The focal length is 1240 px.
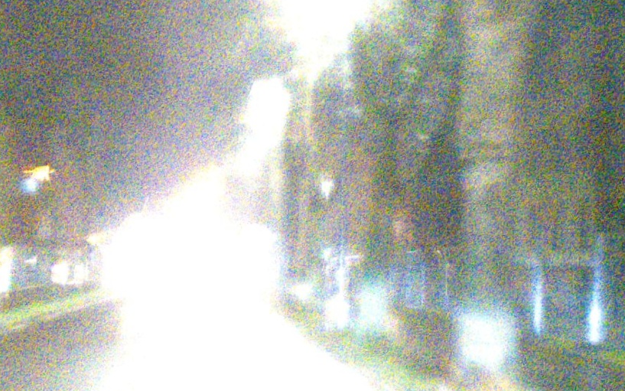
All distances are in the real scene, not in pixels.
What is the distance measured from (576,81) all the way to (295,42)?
19.8 metres

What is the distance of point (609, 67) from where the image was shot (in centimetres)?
4989

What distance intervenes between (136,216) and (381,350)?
51.2 metres

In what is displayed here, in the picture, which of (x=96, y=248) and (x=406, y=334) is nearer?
(x=406, y=334)

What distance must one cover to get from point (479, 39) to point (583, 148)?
3953 cm

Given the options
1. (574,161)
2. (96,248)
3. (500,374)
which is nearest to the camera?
(500,374)

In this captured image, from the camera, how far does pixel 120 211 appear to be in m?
70.0

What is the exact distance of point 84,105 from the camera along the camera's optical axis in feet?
181

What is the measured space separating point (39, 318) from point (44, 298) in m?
8.77

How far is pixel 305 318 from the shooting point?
3273 cm

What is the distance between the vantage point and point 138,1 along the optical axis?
107 ft

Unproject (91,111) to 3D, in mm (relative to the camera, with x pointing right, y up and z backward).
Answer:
(-9889, 3590, -54937)

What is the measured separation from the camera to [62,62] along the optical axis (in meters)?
42.3

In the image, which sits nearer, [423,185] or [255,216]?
[423,185]

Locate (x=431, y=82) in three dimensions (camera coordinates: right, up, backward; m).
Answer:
(2.21, 2.01, -23.41)

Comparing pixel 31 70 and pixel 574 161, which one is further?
pixel 574 161

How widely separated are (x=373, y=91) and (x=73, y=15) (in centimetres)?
1273

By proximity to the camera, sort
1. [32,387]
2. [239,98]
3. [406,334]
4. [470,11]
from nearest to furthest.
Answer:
[470,11] → [32,387] → [406,334] → [239,98]

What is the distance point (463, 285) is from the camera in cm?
1366

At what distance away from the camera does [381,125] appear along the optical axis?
23.5 metres

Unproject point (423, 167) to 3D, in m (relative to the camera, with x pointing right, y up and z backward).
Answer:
(2.06, 0.48, -23.17)

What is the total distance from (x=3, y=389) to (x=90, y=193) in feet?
136

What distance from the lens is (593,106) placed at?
5085cm
